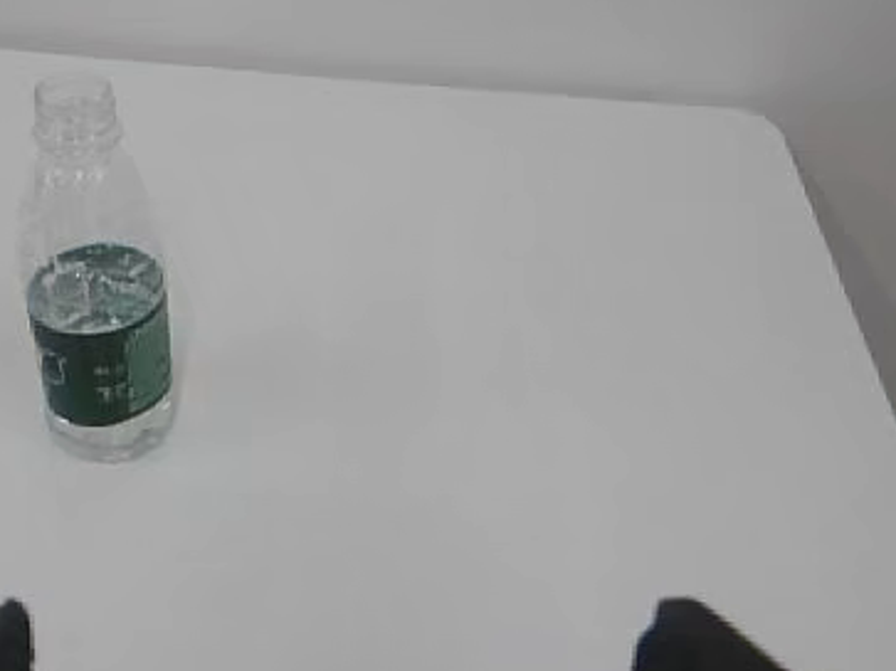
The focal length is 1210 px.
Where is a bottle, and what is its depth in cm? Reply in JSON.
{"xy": [92, 265], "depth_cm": 47.4}
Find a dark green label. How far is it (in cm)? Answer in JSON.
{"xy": [102, 381], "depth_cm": 49.6}
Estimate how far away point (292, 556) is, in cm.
49.9
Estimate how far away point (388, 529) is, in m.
0.514
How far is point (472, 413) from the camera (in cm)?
56.8
